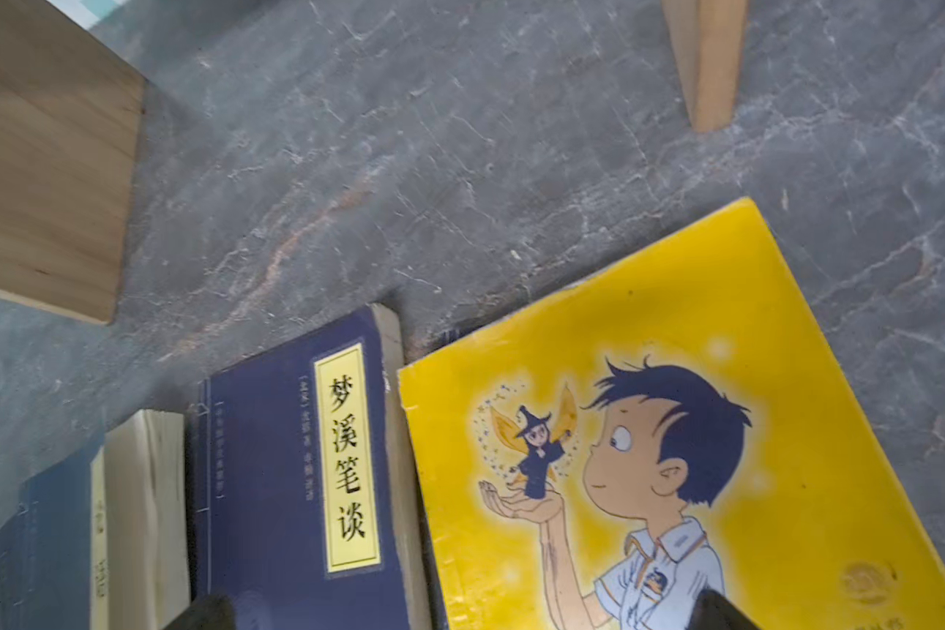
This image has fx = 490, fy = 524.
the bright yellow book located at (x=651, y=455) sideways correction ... 0.062 m to the right
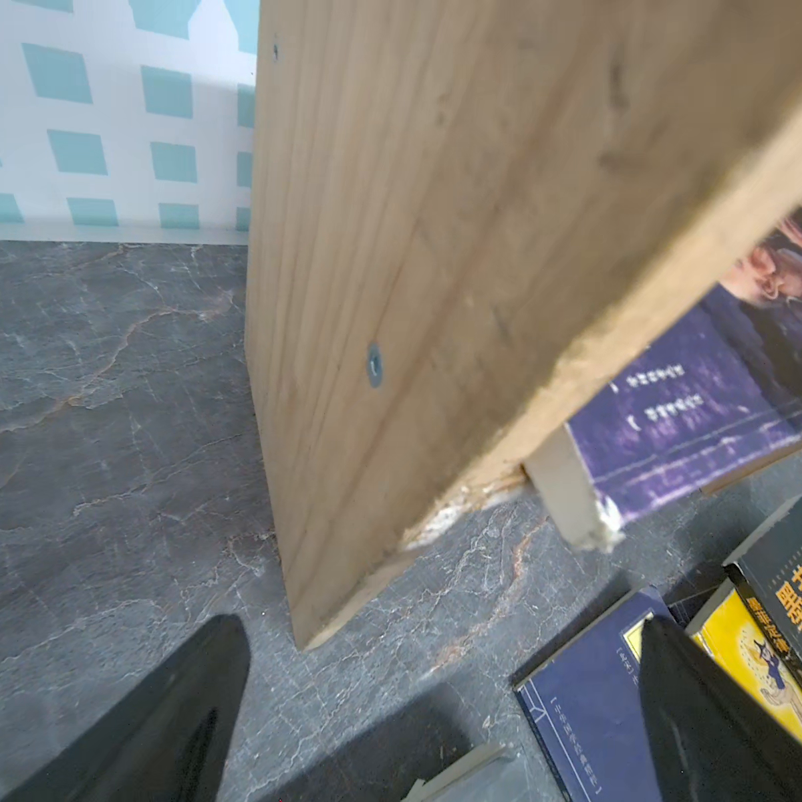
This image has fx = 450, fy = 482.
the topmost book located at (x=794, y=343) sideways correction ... 0.109 m to the right
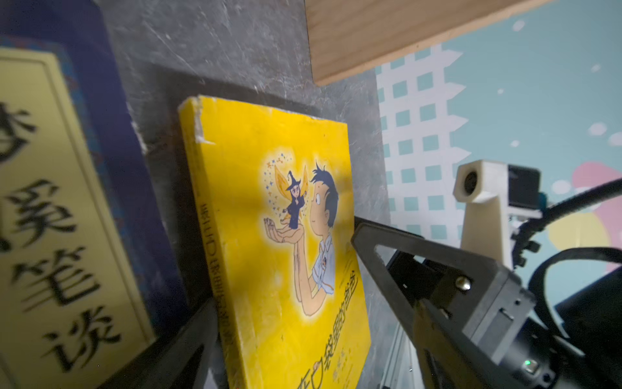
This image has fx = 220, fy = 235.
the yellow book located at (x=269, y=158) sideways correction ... 0.023 m to the left
